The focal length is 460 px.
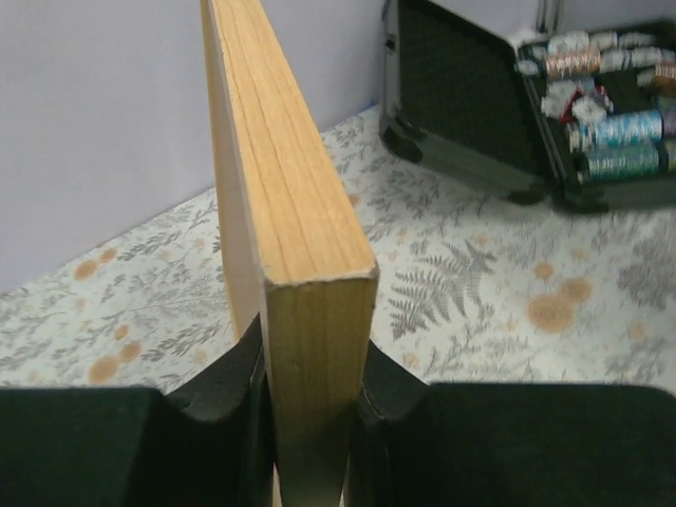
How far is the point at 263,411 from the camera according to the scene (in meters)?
0.09

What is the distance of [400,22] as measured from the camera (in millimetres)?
579

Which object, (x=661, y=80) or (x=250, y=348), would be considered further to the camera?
(x=661, y=80)

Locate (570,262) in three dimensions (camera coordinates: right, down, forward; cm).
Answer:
(25.4, 1.0, 50.3)

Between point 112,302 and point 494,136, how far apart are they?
1.803 ft

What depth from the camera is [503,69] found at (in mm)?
649

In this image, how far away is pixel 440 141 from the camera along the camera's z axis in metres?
0.47

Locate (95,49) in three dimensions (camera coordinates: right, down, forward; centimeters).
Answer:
(-30.5, -25.7, 55.7)

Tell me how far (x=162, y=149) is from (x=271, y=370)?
26.81 inches

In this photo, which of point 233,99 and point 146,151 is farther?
point 146,151

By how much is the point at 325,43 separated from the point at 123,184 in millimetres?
381

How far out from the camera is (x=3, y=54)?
51.5 cm

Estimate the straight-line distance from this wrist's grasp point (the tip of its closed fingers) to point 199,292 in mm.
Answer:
491

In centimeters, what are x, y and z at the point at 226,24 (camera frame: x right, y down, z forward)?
(-3.4, -7.0, 13.8)

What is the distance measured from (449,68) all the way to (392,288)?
0.28 meters

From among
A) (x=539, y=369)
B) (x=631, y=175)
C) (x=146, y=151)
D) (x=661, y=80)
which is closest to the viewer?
(x=539, y=369)

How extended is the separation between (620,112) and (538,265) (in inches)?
8.38

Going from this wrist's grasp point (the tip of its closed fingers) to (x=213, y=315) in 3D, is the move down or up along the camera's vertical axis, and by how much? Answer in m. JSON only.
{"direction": "down", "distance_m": 0.059}

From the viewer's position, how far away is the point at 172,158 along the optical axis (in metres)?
0.70

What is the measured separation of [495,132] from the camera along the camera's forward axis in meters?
0.53

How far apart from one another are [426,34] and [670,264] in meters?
0.39

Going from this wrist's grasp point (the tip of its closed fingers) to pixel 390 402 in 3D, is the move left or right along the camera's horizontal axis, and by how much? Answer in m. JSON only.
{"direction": "right", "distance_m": 0.017}

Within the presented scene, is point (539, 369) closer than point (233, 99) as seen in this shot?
No

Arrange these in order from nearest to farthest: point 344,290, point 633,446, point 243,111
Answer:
point 633,446, point 344,290, point 243,111

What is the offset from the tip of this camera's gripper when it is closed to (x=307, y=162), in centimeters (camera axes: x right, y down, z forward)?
(0.2, -3.8, -6.3)

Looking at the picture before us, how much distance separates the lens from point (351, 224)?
0.07 m

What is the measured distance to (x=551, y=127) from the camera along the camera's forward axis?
0.56 metres
